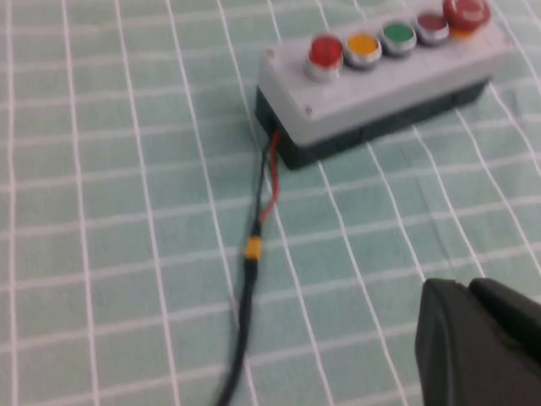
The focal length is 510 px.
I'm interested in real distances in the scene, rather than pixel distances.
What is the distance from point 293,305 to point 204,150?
0.483 feet

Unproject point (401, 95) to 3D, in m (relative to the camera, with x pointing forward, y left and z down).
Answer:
(0.391, -0.104, -0.087)

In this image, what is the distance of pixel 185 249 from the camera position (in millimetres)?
373

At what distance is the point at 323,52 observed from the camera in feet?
1.20

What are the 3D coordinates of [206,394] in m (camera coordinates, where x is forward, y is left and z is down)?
(0.324, 0.037, 0.116)

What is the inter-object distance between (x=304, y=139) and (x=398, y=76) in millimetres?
85

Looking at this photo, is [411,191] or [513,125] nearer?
[411,191]

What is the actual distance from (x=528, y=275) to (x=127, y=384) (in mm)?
295

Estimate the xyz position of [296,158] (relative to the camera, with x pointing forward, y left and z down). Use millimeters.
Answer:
(400, -25, -40)

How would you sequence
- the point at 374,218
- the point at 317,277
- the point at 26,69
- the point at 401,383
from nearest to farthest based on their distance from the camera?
the point at 401,383
the point at 317,277
the point at 374,218
the point at 26,69

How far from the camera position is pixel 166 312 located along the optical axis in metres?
0.35

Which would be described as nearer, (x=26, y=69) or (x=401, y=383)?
(x=401, y=383)

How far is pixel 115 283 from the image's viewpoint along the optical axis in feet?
1.17

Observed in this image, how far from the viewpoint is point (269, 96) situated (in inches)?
15.54

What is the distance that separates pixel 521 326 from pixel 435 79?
33.9 centimetres

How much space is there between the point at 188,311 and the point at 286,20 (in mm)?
298

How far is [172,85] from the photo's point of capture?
0.45 meters

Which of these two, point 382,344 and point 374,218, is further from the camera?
point 374,218

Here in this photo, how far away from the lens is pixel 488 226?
403mm

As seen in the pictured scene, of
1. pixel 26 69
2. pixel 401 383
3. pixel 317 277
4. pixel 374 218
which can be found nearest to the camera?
pixel 401 383

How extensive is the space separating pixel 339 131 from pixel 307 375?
18.0 centimetres

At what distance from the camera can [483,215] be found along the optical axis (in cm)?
40.8

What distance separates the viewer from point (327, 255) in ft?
1.24
